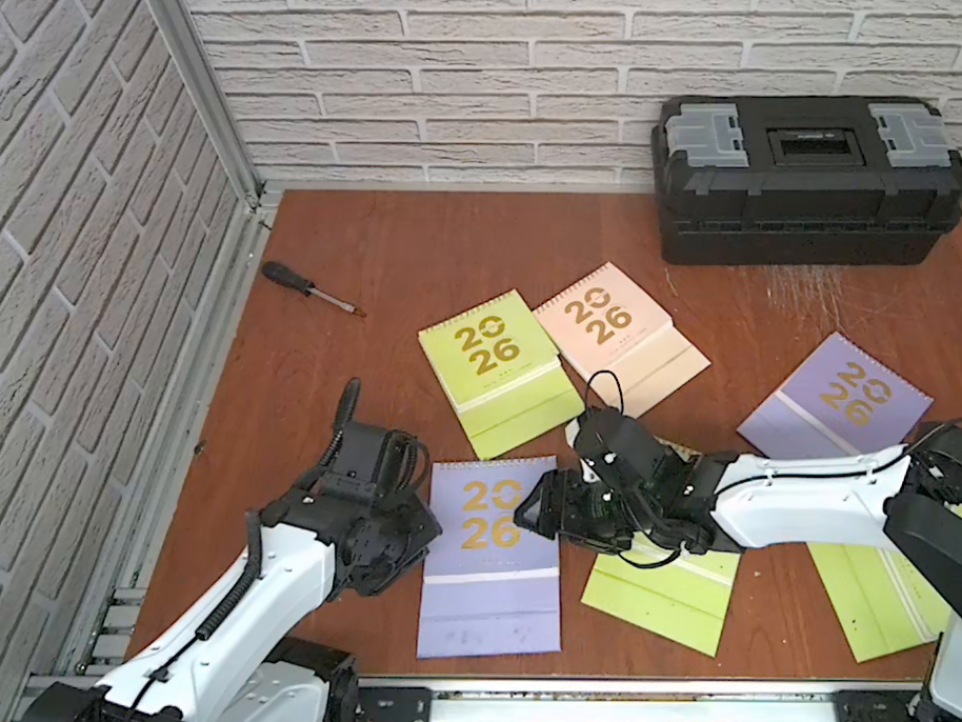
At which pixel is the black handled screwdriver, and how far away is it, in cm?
(280, 275), 110.9 cm
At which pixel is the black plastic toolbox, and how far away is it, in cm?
(740, 179), 101.4 cm
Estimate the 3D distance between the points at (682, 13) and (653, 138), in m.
0.192
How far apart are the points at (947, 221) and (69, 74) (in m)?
1.090
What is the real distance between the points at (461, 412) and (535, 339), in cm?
13.8
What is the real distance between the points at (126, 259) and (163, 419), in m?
0.234
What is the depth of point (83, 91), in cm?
85.0
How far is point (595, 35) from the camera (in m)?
1.066
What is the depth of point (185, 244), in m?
1.082
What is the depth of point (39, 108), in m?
0.777
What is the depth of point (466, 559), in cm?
86.2
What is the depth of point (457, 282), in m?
1.116
